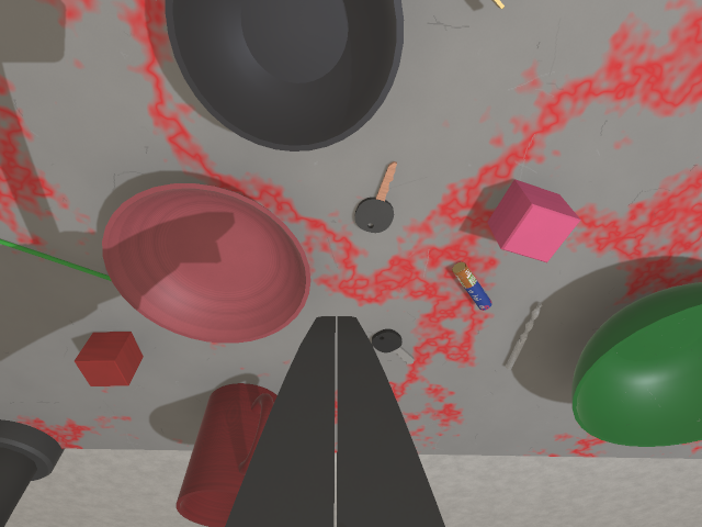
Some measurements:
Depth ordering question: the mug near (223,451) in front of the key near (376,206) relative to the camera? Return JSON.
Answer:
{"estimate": false}
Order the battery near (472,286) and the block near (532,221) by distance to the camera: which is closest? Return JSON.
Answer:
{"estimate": "block"}
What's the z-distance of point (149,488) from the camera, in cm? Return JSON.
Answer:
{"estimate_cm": 217}
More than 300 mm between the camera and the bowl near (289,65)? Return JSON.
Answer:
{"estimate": false}
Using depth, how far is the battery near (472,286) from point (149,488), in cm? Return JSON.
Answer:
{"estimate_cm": 250}
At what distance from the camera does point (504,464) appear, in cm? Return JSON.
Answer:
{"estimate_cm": 203}
